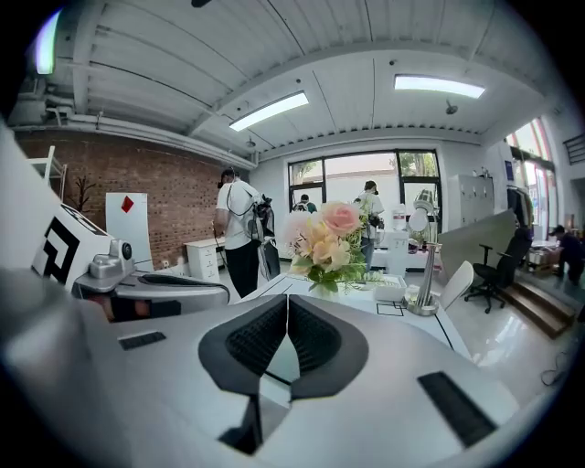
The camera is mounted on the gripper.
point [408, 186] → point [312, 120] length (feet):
7.7
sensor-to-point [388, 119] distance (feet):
5.8
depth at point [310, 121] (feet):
6.9
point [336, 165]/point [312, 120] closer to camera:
point [312, 120]
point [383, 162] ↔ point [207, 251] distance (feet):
12.8
